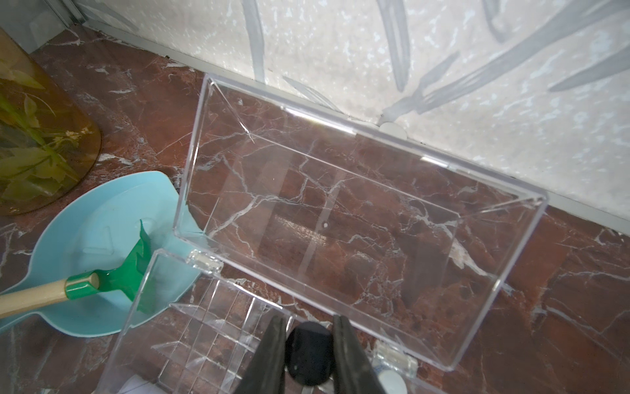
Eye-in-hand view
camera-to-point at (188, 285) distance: 21.0 centimeters
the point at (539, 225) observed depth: 25.0 centimeters
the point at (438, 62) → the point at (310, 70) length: 15.6 centimeters
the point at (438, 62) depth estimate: 23.6 centimeters
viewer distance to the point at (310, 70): 30.8 centimeters
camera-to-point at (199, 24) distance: 32.7 centimeters
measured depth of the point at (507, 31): 19.5 centimeters
